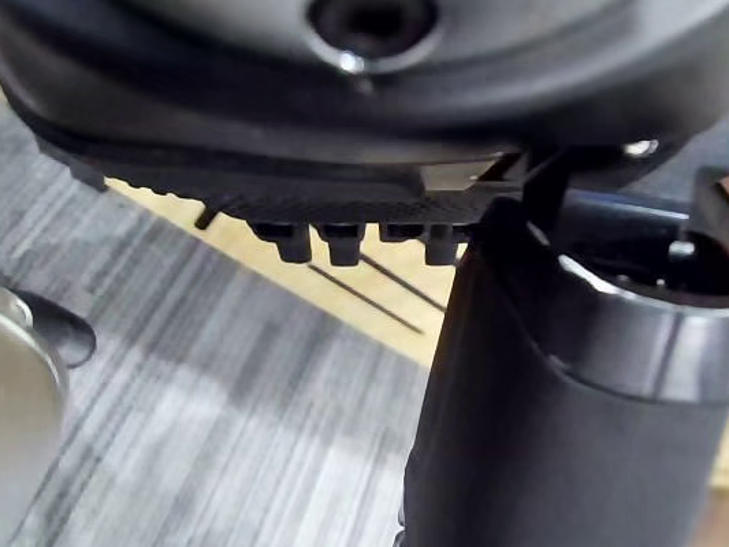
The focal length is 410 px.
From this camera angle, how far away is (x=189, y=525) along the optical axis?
1.816ft

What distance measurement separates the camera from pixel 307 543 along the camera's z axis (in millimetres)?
637

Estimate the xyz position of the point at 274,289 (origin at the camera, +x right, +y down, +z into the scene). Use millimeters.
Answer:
(-148, 27, 672)

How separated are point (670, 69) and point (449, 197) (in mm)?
34

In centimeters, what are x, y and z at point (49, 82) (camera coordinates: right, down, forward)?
(-3.7, -2.3, 5.0)

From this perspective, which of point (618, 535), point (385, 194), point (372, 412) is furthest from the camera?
point (372, 412)

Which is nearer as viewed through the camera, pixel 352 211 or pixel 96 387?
pixel 352 211

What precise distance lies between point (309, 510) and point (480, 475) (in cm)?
69.8

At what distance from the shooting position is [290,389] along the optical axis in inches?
25.96

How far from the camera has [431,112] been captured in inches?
1.93

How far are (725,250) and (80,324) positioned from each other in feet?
2.055

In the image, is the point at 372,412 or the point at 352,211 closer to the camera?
the point at 352,211

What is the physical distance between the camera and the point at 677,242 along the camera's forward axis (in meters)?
0.051

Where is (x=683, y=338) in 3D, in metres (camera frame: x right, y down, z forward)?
(0.034, 0.007, 0.042)

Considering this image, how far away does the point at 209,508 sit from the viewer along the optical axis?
1.873 feet

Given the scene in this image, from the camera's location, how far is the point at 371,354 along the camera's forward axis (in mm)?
748

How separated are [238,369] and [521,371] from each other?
62.7 cm

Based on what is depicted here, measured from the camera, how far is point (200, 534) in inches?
22.01

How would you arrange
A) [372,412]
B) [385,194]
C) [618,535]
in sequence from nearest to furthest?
1. [618,535]
2. [385,194]
3. [372,412]

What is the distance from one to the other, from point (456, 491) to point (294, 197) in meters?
0.054

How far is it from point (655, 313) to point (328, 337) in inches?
26.79

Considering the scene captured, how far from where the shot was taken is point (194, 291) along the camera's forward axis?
613mm

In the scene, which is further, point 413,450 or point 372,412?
point 372,412
